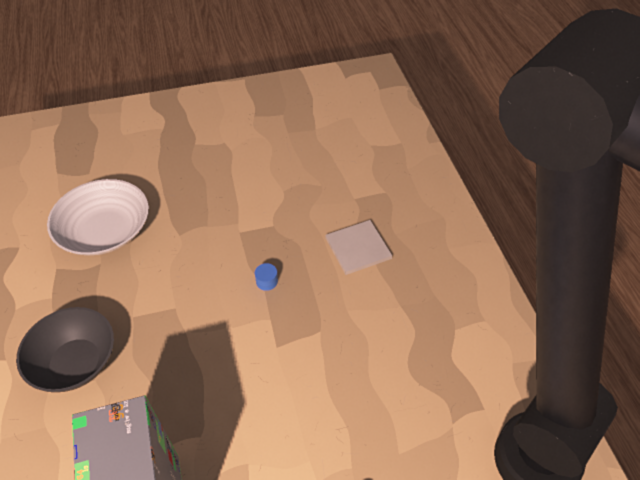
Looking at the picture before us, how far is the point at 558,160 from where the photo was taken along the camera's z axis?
36.6 cm

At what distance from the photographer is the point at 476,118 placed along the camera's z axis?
6.709 ft

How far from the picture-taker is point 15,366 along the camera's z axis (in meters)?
0.761

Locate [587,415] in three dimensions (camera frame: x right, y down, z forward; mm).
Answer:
(238, 156, 549)

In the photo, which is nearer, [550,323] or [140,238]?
[550,323]

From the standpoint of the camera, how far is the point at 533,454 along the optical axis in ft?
1.966

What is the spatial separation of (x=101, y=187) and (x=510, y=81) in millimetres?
709

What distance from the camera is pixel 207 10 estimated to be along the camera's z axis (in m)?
2.466

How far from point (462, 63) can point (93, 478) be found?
203.5 centimetres

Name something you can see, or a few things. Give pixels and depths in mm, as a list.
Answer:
- cylinder (266, 277): 814 mm

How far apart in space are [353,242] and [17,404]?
1.534 ft

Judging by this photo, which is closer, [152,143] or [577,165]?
[577,165]

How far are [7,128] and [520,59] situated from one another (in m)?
1.802

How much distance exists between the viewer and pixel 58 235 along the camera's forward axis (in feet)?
2.833

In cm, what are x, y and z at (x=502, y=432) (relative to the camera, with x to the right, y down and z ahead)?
(19.8, 20.9, 67.0)

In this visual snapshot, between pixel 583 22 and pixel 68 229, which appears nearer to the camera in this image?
pixel 583 22

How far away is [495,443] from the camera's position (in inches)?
27.12

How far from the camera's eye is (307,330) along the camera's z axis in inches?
31.03
